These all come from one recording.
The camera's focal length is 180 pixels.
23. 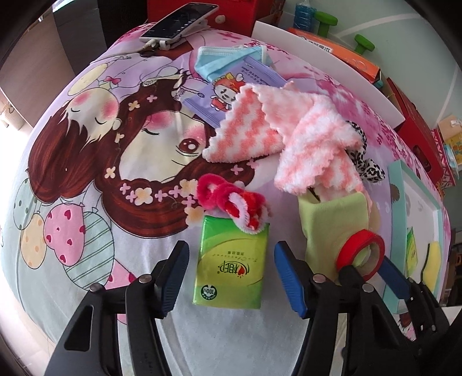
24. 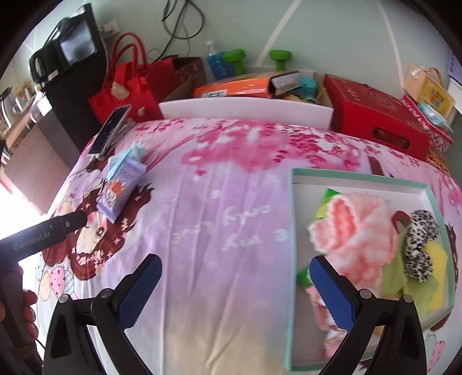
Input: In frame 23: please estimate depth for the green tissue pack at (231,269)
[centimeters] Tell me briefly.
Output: Estimated at 11.3 cm.
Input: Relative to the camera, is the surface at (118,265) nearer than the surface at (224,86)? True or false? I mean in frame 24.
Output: True
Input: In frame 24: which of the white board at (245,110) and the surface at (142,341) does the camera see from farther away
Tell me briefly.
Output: The white board at (245,110) is further away.
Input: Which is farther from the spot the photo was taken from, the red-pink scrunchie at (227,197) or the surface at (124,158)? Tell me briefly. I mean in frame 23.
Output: Probably the surface at (124,158).
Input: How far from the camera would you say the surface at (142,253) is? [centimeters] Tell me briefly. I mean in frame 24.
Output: Maybe 20.5 cm.
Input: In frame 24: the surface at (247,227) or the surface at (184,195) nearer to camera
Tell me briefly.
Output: The surface at (247,227) is closer to the camera.
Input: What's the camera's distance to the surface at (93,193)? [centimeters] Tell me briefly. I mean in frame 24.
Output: That's 27.0 cm.
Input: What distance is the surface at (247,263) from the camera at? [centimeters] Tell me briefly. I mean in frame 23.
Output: Roughly 11.5 cm.
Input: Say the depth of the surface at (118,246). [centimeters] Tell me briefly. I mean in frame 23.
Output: Somewhere near 12.3 cm.
